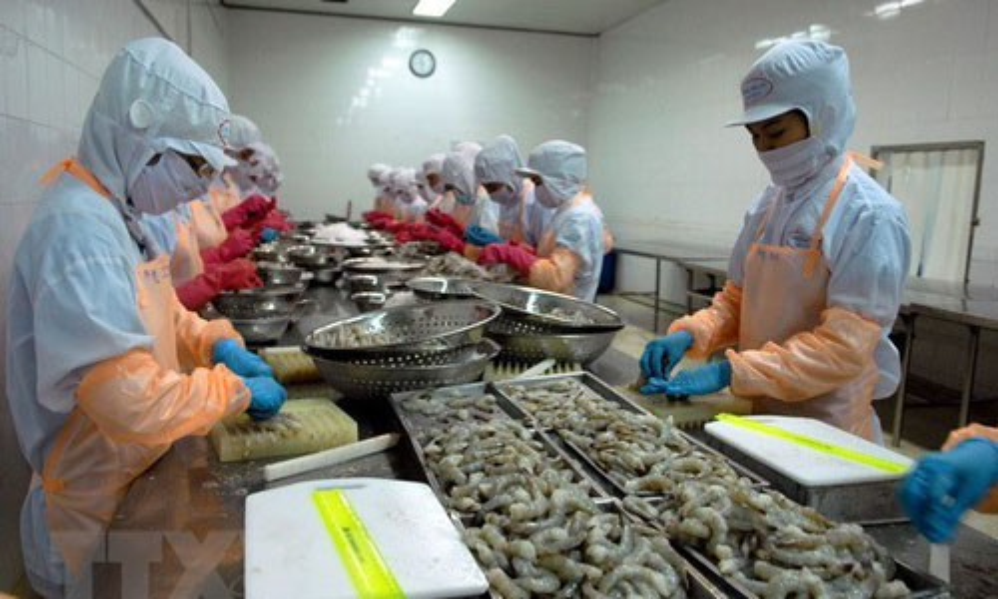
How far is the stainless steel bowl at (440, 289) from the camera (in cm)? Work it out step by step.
Opposite edges: (407, 287), (471, 287)
Physical span ≈ 27.9 cm
Span in pixels = 471 − 407 = 64 px
Focal length ≈ 670 px
Depth = focal length × physical span / span in pixels = 670 × 27.9 / 64 = 292.1 cm
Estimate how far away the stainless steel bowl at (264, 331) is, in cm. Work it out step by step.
Opposite edges: (233, 326), (292, 321)
Physical span ≈ 22.4 cm
Span in pixels = √((292 − 233)² + (326 − 321)²) = 59 px
Depth = focal length × physical span / span in pixels = 670 × 22.4 / 59 = 254.4 cm
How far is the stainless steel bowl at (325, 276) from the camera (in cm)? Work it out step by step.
Opposite edges: (312, 275), (342, 272)
Physical span ≈ 17.7 cm
Span in pixels = √((342 − 312)² + (275 − 272)²) = 30 px
Depth = focal length × physical span / span in pixels = 670 × 17.7 / 30 = 395.3 cm
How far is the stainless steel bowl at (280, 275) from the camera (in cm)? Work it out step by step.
Opposite edges: (258, 273), (303, 273)
Physical span ≈ 24.4 cm
Span in pixels = 303 − 258 = 45 px
Depth = focal length × physical span / span in pixels = 670 × 24.4 / 45 = 363.3 cm
